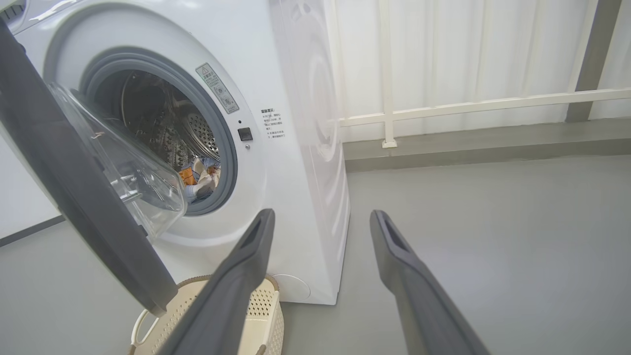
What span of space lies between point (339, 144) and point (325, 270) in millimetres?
411

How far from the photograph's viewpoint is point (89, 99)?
1.418 feet

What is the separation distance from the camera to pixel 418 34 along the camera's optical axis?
1.062m

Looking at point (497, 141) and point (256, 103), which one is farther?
point (497, 141)

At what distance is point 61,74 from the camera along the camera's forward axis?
42.7 cm

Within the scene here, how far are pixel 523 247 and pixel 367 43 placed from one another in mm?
1032

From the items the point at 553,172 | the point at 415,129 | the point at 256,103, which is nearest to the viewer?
the point at 256,103

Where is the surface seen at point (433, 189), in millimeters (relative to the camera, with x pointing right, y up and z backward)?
(504, 35, -1008)

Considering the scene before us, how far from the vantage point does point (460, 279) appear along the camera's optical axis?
2.052 ft

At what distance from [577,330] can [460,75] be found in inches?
42.30

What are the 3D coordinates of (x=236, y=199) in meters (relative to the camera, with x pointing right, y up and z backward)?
(-0.160, -0.005, -0.503)

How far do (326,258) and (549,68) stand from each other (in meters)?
1.341

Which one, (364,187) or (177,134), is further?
(364,187)

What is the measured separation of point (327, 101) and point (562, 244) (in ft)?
2.514

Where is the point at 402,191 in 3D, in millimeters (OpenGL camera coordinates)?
(379, 26, -1033)

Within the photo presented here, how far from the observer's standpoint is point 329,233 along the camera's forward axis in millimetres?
568

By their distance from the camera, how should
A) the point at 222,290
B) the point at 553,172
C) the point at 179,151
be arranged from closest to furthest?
the point at 222,290, the point at 179,151, the point at 553,172

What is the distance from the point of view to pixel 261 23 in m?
0.307

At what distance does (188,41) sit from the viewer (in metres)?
0.354

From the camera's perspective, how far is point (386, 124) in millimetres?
1236

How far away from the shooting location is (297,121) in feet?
1.248

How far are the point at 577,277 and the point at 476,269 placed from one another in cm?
22.5
